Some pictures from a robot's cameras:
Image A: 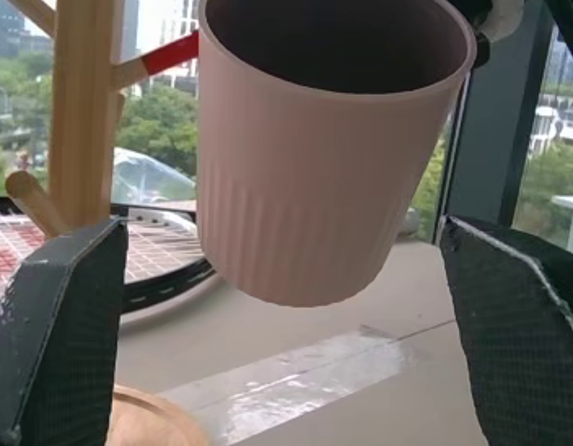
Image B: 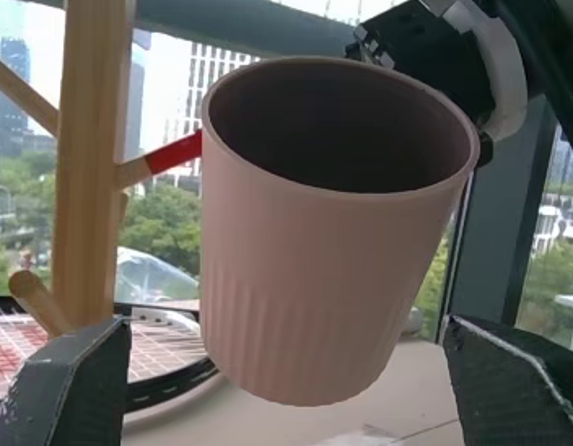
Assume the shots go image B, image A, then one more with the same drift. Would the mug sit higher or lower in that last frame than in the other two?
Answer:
higher
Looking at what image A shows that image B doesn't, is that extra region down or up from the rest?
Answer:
down
